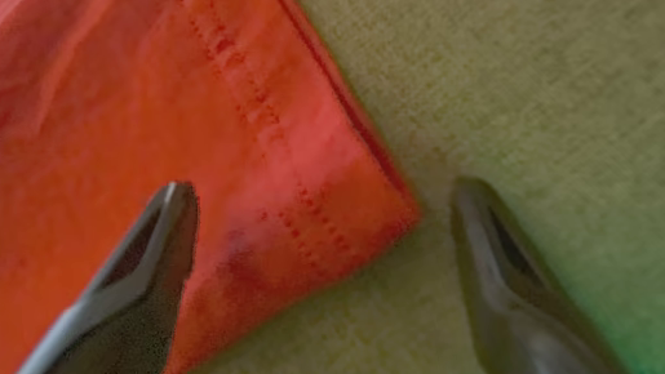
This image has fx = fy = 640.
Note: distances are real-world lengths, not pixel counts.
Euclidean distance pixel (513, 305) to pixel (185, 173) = 0.069 meters
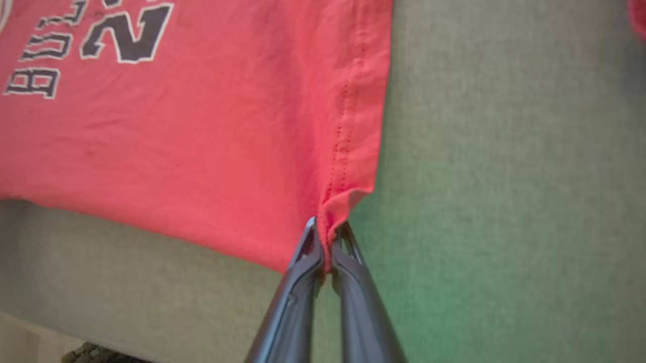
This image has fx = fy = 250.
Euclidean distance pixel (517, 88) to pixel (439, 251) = 0.085 meters
